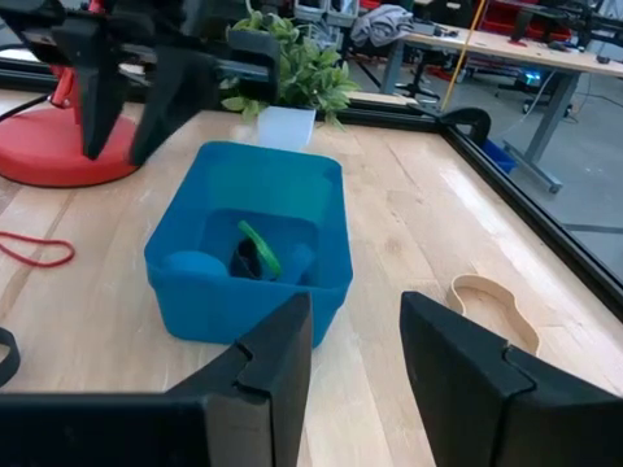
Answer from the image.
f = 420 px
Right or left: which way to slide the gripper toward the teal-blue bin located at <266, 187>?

Left

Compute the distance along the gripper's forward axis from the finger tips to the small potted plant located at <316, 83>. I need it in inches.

~15.4 in

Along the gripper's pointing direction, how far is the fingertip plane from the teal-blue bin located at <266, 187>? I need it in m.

~0.300 m

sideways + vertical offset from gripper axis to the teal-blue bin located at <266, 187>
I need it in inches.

Left by 2.2 in, down by 1.6 in

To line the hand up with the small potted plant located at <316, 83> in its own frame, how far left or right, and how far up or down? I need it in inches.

Left by 0.4 in, up by 2.0 in

